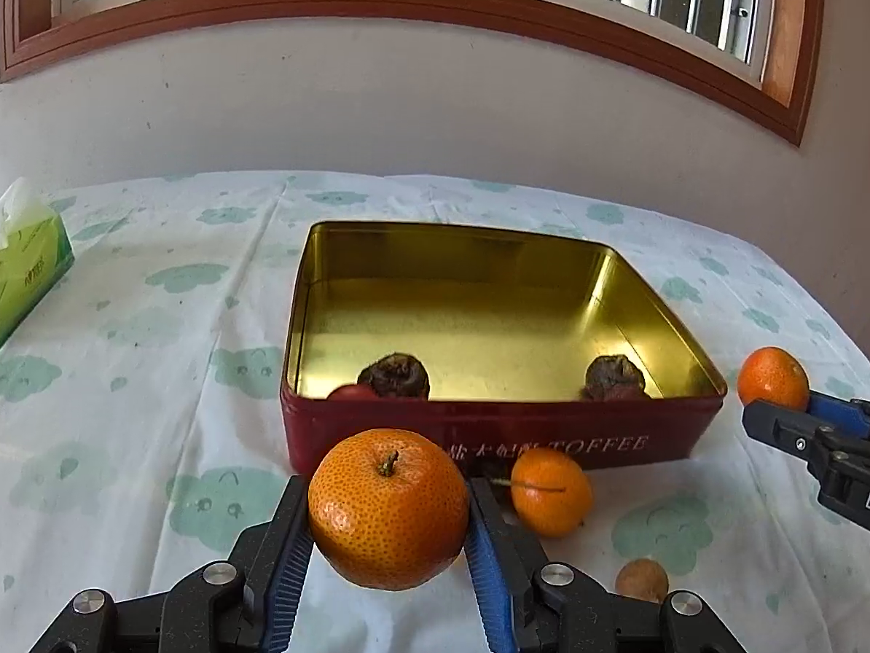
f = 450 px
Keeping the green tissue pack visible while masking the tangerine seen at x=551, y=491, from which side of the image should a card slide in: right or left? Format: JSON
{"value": "right"}
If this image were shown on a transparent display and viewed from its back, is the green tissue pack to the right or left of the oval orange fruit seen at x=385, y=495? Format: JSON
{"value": "right"}
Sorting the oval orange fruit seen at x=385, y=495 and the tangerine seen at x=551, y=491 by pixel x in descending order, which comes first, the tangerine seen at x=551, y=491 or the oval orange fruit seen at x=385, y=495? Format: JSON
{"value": "the tangerine"}
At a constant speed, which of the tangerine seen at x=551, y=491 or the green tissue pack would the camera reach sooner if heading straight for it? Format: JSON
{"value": "the tangerine"}
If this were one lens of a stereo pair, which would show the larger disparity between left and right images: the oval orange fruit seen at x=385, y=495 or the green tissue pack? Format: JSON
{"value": "the oval orange fruit"}
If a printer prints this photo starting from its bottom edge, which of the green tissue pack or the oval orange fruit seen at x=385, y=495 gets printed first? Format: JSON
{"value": "the oval orange fruit"}
